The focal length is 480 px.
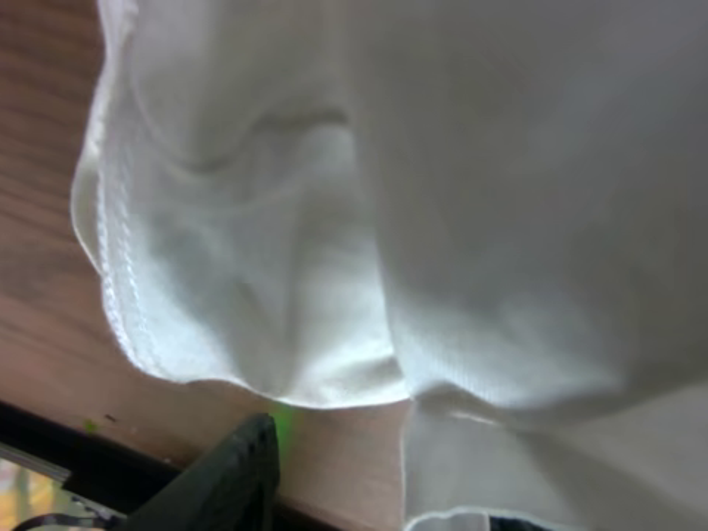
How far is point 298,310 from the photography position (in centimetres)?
7.7

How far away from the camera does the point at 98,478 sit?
0.938 feet

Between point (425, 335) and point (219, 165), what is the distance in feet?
0.122

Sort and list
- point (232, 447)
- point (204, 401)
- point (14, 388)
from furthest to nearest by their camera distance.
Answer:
point (14, 388), point (204, 401), point (232, 447)

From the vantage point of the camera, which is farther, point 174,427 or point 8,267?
point 174,427

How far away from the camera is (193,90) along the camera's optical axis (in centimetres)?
6.1

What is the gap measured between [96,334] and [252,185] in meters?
0.133

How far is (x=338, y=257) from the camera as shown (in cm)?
7.1

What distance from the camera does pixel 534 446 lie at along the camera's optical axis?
7.3cm

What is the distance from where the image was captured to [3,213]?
0.131 meters

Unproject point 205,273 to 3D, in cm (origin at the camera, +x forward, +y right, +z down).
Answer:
(7.5, -2.3, 0.1)

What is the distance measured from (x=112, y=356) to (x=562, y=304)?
6.65 inches

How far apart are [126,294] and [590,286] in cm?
7.0

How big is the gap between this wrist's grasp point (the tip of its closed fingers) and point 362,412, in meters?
0.048

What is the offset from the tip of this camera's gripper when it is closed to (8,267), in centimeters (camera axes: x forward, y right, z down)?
(6.1, -11.3, -3.3)

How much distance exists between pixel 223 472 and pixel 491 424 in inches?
1.63

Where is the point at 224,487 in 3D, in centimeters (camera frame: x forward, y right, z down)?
(6.7, -1.8, 3.1)

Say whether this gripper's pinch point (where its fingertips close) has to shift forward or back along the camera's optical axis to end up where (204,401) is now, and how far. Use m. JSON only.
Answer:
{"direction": "forward", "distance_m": 0.087}

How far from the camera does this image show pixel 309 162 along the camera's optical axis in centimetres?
6.4

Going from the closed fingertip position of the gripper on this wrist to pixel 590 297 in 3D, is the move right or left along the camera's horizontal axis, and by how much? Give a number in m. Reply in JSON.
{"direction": "right", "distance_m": 0.026}

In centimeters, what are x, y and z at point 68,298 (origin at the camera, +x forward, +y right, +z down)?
(15.7, -9.1, 1.1)

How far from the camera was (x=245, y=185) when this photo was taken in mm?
66

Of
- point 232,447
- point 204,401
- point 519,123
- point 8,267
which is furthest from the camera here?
point 204,401

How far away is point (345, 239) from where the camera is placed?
0.226 feet

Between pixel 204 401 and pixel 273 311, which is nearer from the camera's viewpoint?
pixel 273 311
